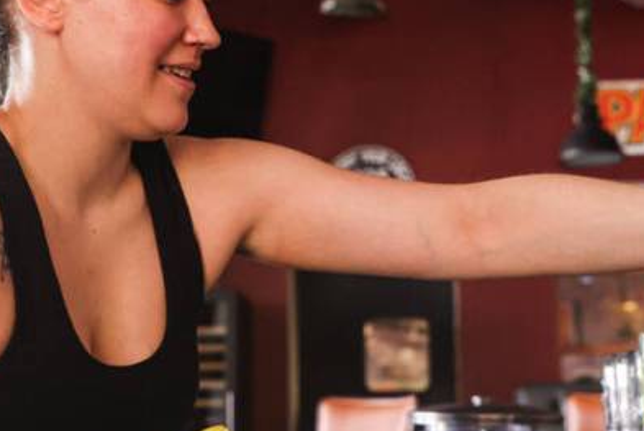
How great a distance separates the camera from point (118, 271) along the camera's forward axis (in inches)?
45.5

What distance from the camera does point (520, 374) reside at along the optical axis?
6.57 m

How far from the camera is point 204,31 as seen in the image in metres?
1.13

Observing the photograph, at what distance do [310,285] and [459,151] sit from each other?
1139mm

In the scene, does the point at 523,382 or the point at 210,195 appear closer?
the point at 210,195

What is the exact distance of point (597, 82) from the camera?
683 cm

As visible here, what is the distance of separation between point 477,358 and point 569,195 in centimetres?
542

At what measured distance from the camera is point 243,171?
51.4 inches

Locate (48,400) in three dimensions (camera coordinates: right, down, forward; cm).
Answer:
(-22, 15, 100)

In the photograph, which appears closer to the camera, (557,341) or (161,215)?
(161,215)

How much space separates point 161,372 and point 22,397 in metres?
0.14

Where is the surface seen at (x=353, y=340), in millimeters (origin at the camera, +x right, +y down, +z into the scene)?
(176, 693, 6773)

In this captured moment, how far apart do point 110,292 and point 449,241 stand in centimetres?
38

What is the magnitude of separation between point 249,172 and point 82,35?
26cm

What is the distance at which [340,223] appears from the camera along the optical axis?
4.33 feet

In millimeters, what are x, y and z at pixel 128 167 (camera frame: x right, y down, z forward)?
(-192, -47, 1217)

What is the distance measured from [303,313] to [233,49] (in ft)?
6.35

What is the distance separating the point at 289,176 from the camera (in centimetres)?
131

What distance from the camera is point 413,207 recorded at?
1.32m

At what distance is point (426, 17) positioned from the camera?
23.0ft
